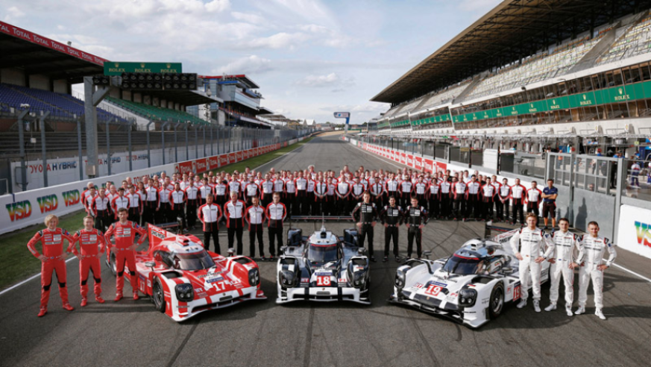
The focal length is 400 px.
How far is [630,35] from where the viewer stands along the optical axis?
27250 mm

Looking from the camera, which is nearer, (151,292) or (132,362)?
(132,362)

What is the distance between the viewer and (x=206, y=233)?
10.2 m

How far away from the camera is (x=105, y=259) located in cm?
1020

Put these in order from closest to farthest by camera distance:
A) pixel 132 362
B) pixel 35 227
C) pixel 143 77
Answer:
pixel 132 362 → pixel 35 227 → pixel 143 77

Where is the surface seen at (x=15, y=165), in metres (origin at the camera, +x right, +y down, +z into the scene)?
(-12.25, -0.69, 15.81)

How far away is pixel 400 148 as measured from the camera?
4081cm

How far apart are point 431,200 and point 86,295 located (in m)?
11.5

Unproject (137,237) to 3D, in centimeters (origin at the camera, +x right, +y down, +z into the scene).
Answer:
(-573, 165, 1221)

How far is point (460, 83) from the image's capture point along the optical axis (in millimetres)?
64938

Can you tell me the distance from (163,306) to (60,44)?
90.0ft

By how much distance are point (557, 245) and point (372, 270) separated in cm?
396

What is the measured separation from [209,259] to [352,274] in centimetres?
281

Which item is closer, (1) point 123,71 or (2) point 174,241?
(2) point 174,241

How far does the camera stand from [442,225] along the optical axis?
1413 centimetres

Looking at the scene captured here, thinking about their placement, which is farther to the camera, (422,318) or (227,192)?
(227,192)

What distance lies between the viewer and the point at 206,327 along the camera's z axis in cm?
646

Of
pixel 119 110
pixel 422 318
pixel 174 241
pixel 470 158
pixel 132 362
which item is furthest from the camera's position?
pixel 119 110

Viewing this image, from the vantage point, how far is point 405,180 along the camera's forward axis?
15.2 m

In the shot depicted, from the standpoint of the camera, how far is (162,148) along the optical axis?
76.1 feet

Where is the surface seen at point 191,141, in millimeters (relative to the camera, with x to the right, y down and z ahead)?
(-9770, -3067, 29141)

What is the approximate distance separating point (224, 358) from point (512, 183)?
15238 mm

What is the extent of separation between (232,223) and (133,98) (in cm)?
4116
